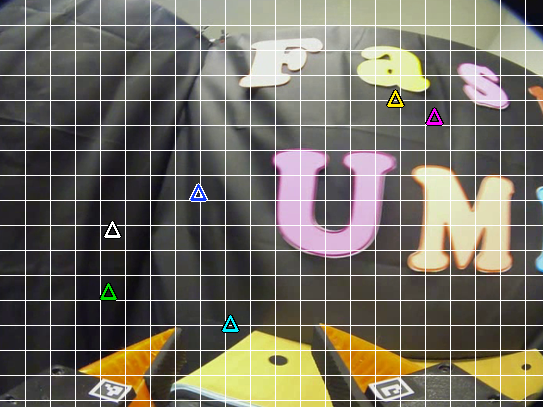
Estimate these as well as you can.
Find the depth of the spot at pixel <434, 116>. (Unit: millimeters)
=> 560 millimeters
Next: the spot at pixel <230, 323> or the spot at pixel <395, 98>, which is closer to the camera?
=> the spot at pixel <395, 98>
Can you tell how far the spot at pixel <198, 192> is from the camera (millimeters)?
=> 821 millimeters
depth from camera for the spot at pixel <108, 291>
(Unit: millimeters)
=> 612 millimeters
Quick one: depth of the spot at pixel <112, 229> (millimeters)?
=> 643 millimeters
